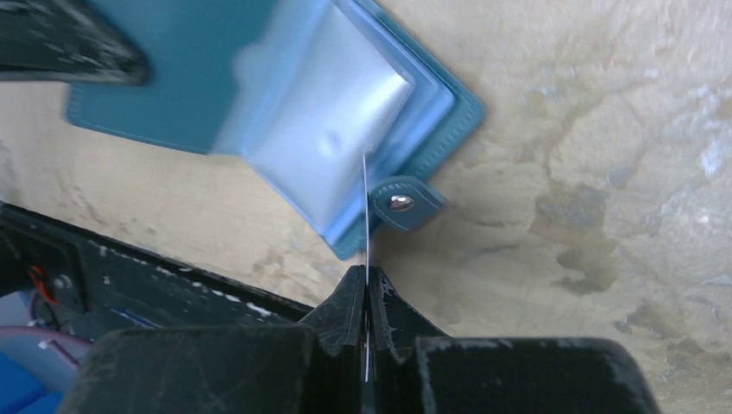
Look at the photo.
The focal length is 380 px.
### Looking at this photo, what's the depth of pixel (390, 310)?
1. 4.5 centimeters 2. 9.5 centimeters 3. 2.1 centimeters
2.

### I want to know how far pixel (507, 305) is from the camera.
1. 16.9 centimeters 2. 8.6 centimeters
1.

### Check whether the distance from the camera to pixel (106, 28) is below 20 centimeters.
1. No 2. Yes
2.

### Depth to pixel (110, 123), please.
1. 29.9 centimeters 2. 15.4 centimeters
2.

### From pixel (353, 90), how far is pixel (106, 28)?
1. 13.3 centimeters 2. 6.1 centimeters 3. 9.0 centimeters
3.

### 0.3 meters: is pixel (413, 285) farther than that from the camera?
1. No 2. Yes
1.

